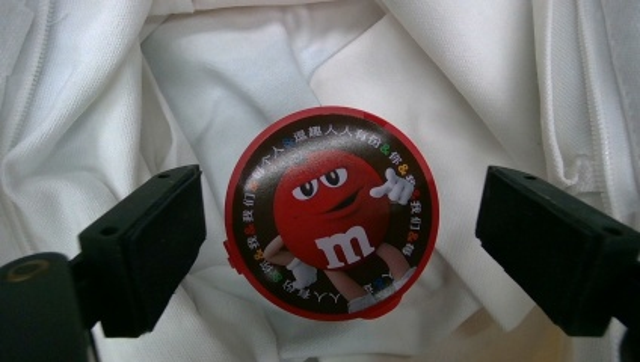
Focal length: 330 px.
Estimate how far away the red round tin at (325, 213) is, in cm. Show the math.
True span ≈ 6.2 cm
Edges: (225, 213), (438, 213)
Span in the image = 438 - 225 = 213 px
Depth = focal length × true span / span in the image = 330 × 6.2 / 213 = 9.6 cm
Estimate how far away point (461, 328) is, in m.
0.150
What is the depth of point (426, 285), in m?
0.160
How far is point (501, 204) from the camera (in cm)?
8.6
